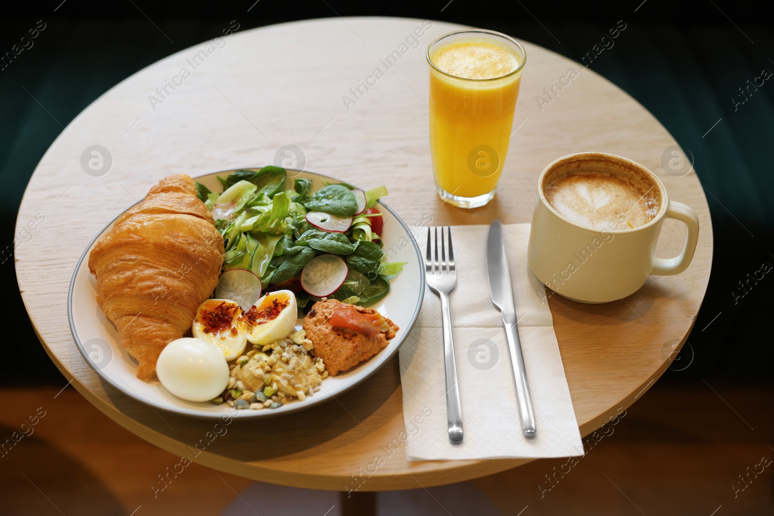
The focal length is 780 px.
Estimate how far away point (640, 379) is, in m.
0.540
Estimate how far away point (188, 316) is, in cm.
55.3
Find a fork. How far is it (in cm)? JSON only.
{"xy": [443, 287], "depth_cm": 59.3}
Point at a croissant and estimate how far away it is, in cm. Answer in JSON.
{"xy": [157, 268], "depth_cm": 55.2}
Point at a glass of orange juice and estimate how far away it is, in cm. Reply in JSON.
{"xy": [471, 110], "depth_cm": 63.5}
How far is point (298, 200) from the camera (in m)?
0.644
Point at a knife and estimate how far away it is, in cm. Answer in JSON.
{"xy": [509, 319], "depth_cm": 57.0}
